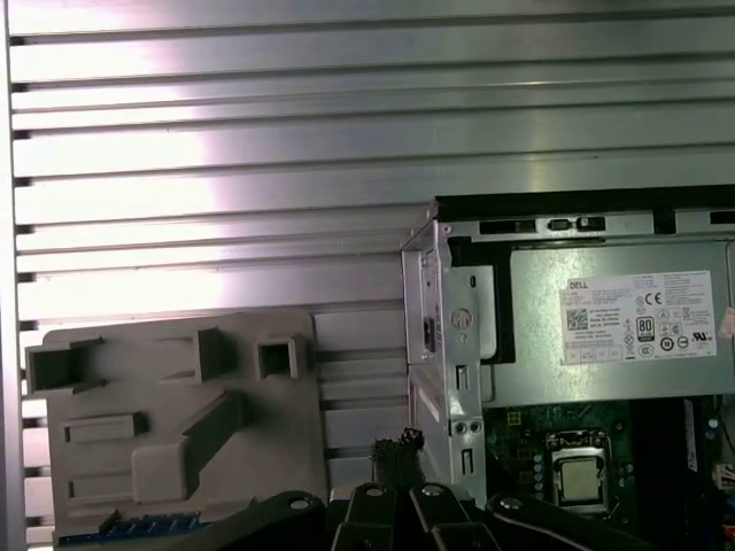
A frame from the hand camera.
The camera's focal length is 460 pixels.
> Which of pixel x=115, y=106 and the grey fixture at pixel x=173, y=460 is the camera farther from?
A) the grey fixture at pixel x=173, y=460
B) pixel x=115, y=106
B)
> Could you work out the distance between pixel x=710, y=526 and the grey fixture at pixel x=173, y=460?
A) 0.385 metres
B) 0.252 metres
A)
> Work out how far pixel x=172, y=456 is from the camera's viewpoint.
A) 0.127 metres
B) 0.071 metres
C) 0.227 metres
C)
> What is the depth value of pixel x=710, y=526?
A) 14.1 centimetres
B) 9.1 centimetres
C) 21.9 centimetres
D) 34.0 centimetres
D)
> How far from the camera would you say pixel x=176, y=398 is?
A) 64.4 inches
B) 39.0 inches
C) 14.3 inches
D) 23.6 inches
C)
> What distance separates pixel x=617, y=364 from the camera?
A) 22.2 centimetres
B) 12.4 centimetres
A)
